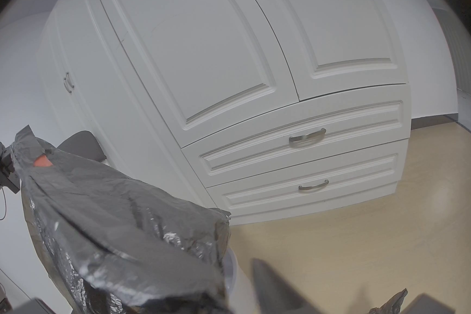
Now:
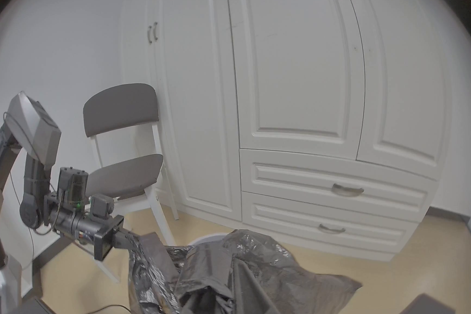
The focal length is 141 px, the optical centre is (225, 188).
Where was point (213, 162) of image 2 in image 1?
[167, 172]
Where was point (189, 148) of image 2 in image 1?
[142, 170]
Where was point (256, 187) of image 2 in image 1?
[216, 178]
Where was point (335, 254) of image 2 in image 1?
[332, 209]
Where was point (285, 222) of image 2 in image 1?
[262, 199]
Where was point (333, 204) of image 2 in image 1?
[300, 159]
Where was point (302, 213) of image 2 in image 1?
[274, 183]
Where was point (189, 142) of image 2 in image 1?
[139, 164]
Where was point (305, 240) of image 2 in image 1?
[293, 208]
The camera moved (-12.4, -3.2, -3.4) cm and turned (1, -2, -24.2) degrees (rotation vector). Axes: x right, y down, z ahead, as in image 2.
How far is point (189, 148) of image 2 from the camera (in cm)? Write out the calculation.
In image 1: (142, 170)
Lens distortion: too large to triangulate
Depth ≈ 62.6 cm
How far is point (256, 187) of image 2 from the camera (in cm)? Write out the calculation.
In image 1: (216, 178)
Lens distortion: small
With the camera's turn undone = (216, 178) rotated by (-1, 2, 24.2) degrees = (225, 179)
Parallax in x = 225 - 256 = -31 px
Pixels from centre = 225 - 225 = 0 px
Depth = (focal length · move right - pixels from centre · move ahead) / parallax = (141 · (-12.4) - 0 · (-3.4)) / (-31) = (-1748.4 - 0) / (-31) = -1748.4 / (-31) = 56.4 cm
